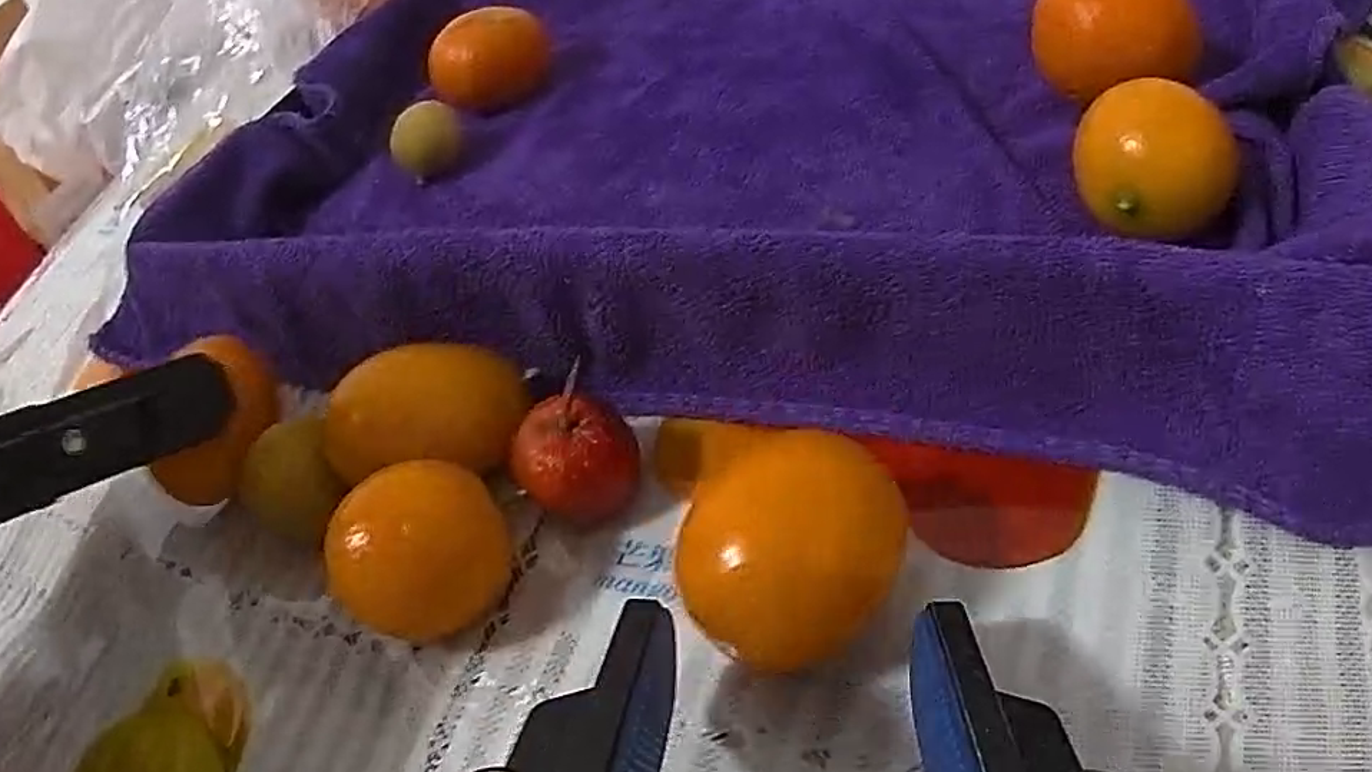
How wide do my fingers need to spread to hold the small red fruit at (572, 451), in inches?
Approximately 0.9 in.
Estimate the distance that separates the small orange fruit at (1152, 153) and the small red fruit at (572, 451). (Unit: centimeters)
Roughly 12.1 cm in a straight line.
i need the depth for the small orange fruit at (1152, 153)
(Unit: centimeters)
The small orange fruit at (1152, 153) sits about 15.4 cm away.
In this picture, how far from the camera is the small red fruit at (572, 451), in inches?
5.9 in.
